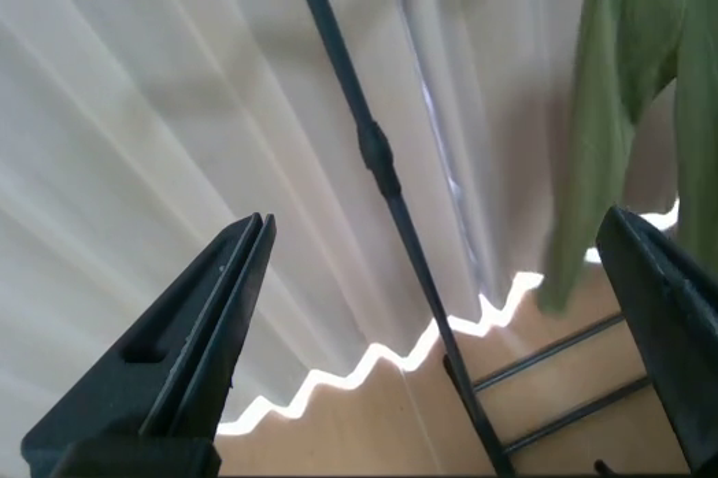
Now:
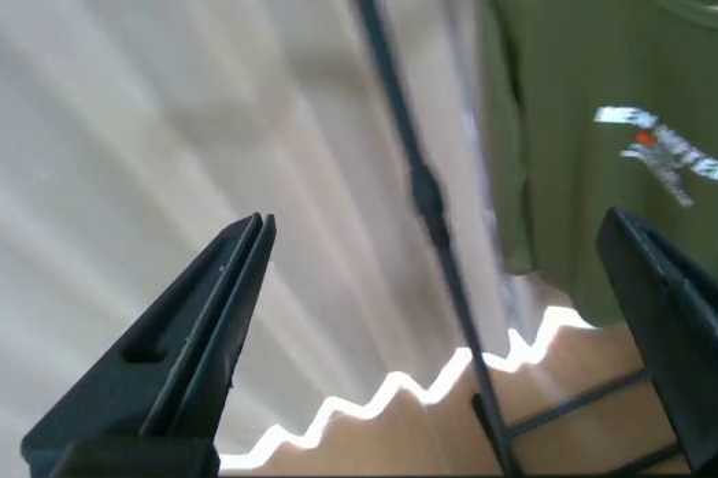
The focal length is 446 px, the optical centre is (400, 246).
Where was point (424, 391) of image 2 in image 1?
[402, 359]
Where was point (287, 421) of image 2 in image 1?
[272, 391]
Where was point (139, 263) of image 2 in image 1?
[121, 232]
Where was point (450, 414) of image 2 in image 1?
[426, 378]
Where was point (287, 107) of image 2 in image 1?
[253, 79]
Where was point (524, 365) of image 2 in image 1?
[493, 327]
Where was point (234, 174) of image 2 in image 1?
[208, 144]
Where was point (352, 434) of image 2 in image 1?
[335, 404]
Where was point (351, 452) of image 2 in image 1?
[334, 419]
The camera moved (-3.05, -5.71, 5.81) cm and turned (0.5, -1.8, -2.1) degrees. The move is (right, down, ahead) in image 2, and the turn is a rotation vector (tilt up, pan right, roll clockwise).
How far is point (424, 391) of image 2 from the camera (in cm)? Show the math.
In image 1: (402, 359)
Lens distortion: small
With the camera's turn undone = (402, 359) rotated by (-0.5, 1.8, 2.1) degrees = (412, 363)
Parallax in y = 363 − 391 = -28 px
Pixels from centre = 363 − 246 = 117 px
Depth = (focal length × move down − pixels from centre × move ahead) / parallax = (446 × (-5.71) − 117 × 5.81) / (-28) = (-2546.66 − 679.77) / (-28) = -3226.43 / (-28) = 115.2 cm
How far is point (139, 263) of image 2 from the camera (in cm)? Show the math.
In image 1: (121, 232)
Lens distortion: small
With the camera's turn undone = (121, 232) rotated by (-0.5, 1.8, 2.1) degrees = (141, 226)
Parallax in y = 226 − 263 = -37 px
Pixels from centre = 226 − 246 = -20 px
Depth = (focal length × move down − pixels from centre × move ahead) / parallax = (446 × (-5.71) − (-20) × 5.81) / (-37) = (-2546.66 − (-116.2)) / (-37) = -2430.46 / (-37) = 65.7 cm
